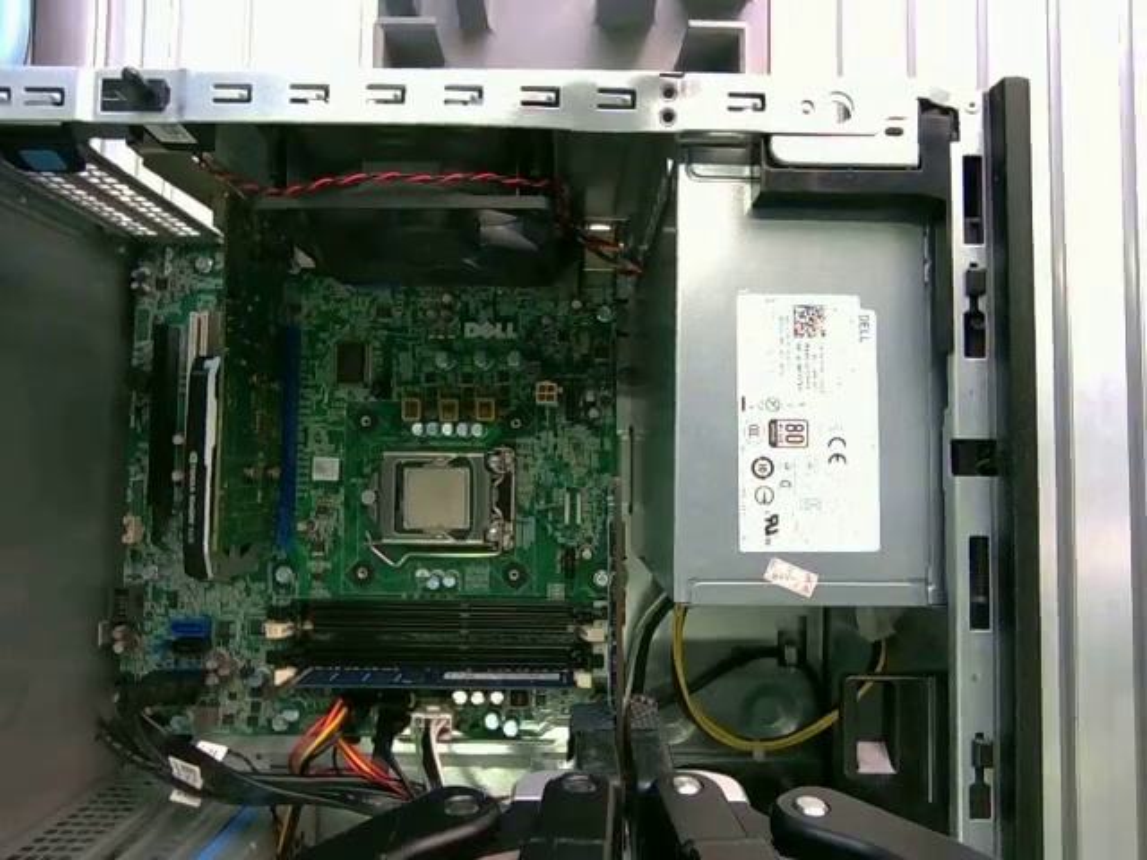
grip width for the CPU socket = 4.6 centimetres.
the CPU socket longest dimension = 6.7 centimetres.
